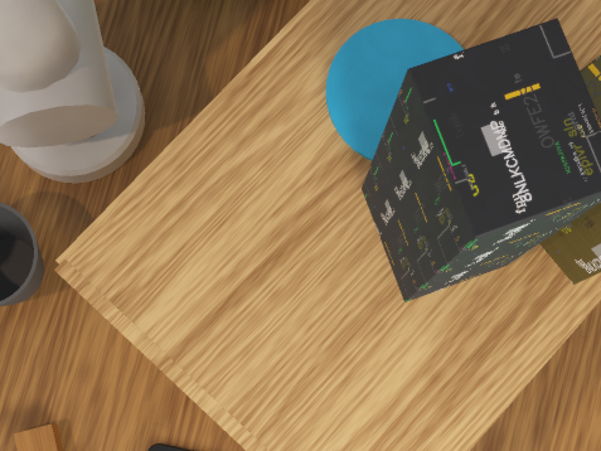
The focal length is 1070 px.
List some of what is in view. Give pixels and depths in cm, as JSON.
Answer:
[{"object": "box", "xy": [486, 159], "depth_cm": 42.2}]

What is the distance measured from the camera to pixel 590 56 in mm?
664

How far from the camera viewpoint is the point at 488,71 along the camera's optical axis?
1.406ft

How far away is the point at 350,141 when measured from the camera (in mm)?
646

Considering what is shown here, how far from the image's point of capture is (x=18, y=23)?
0.665 m

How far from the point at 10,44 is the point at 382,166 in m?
0.273

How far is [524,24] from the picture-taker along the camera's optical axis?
667 mm

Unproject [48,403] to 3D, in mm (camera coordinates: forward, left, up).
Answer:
(912, 215, -152)

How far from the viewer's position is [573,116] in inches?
16.78

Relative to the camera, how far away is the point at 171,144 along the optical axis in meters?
0.647

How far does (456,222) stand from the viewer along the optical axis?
0.436 meters

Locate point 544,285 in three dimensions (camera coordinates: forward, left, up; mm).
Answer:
(637, -146, -36)
